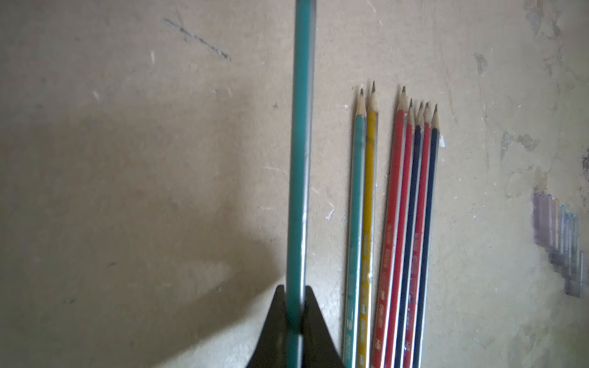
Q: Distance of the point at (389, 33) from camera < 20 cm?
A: Yes.
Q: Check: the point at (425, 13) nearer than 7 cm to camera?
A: No.
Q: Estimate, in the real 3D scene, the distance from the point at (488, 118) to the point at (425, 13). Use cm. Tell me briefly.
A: Around 10.1 cm.
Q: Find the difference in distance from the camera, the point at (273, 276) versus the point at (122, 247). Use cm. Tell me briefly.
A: 2.2 cm behind.
